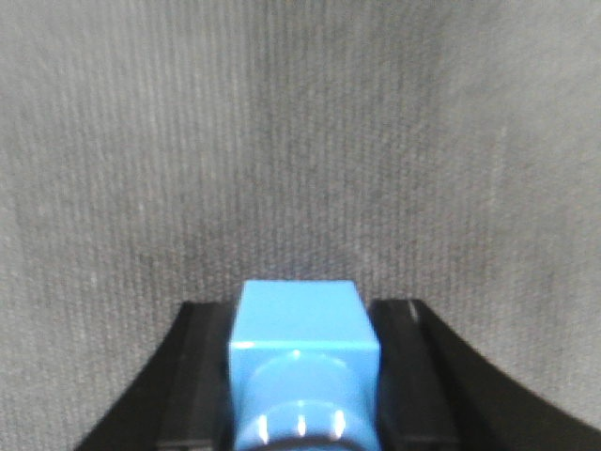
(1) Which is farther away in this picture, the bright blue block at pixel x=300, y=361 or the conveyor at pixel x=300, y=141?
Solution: The conveyor.
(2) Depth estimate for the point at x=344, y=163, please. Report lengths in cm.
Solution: 14.1 cm.
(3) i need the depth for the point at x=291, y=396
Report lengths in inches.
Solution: 3.1 in.
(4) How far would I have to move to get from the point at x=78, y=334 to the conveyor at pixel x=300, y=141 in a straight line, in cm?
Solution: 9.4 cm.
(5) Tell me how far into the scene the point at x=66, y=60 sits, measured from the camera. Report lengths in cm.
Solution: 13.4 cm.
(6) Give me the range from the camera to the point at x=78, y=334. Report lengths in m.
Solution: 0.149 m.
